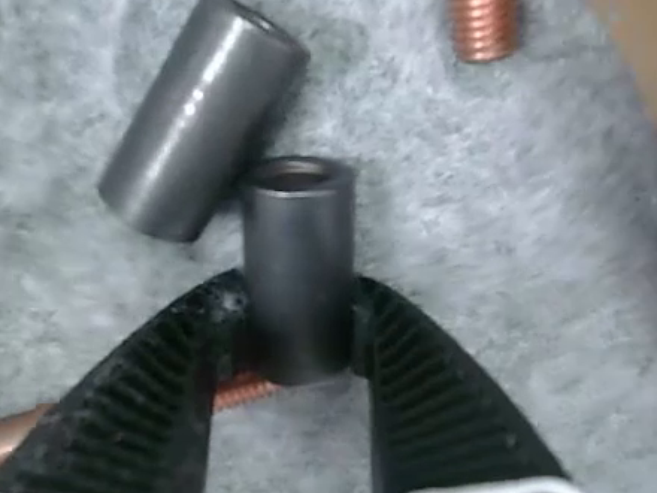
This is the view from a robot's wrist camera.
Give me the range from the camera to the upright black sleeve at x=296, y=265. (Unit: cm) Answer in a sentence.
The depth is 10 cm.

Distance of the point at x=124, y=489 from the lens in cm? Tell me briefly.
Estimated at 9 cm.

Give the depth of the point at x=176, y=221 relative to the camera. (Unit: cm) Answer in a sentence.
That's 10 cm.

